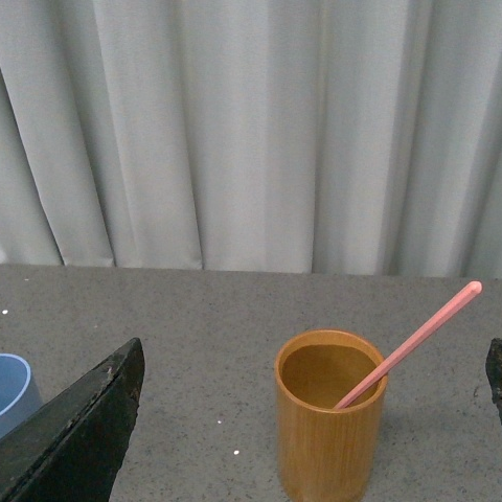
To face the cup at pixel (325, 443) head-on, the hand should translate one inch to the right and seven inches down.
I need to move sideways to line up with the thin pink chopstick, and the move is four inches to the right.
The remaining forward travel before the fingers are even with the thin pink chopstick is five inches.
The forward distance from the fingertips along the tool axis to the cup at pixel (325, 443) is four inches.
